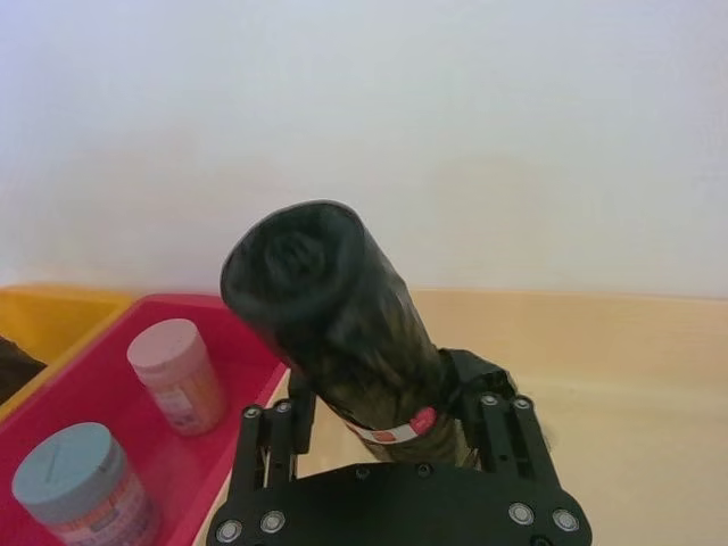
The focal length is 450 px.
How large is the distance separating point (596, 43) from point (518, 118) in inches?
2.00

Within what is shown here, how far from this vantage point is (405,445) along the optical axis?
141mm

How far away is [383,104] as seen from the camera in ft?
0.888

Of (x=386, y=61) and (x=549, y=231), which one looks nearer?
(x=386, y=61)

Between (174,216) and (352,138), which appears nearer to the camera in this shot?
(352,138)

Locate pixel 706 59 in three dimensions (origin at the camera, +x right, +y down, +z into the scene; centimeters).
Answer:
(16.3, -10.2, 21.2)

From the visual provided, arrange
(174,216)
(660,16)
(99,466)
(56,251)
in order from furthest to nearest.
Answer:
(56,251) > (174,216) > (99,466) > (660,16)

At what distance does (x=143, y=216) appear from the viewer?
37.8cm

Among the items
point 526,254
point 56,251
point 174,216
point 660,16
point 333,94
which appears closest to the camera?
point 660,16

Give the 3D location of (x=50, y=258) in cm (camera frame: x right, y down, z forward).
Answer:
(-31.4, -1.4, 44.0)

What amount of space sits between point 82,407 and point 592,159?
39.3 cm

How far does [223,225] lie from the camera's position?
36.1 centimetres

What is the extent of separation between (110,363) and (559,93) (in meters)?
0.375

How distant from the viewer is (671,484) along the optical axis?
262mm

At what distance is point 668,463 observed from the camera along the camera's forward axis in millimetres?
272

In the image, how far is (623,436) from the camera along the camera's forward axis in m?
0.292

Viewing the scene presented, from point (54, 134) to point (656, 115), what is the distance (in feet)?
1.378

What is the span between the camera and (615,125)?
24.0 cm

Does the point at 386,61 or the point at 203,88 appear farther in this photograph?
the point at 203,88

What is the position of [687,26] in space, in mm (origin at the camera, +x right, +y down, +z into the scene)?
(150, -115, 207)

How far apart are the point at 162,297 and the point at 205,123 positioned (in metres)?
0.170

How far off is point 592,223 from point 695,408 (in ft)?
0.470

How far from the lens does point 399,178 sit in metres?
0.296
